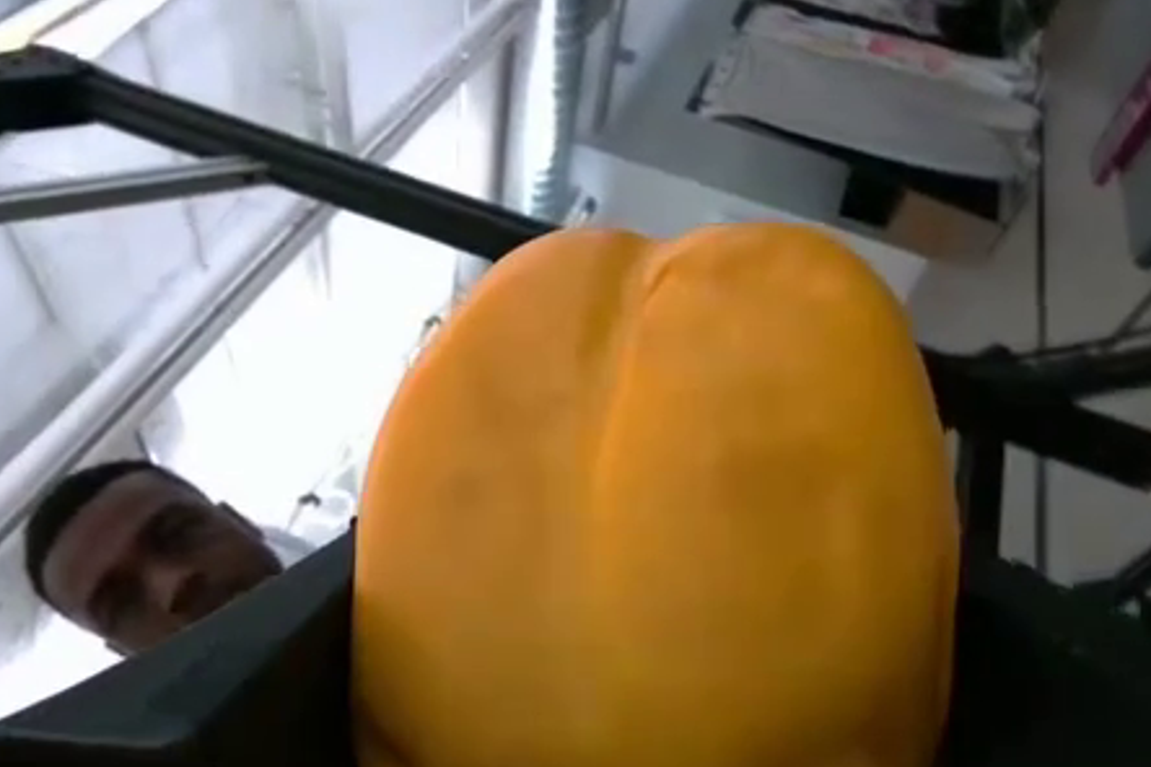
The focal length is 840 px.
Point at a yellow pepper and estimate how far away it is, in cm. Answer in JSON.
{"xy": [651, 503], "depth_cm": 8.2}
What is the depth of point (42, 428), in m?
2.759
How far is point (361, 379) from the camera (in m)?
4.543
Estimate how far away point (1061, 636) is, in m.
0.072
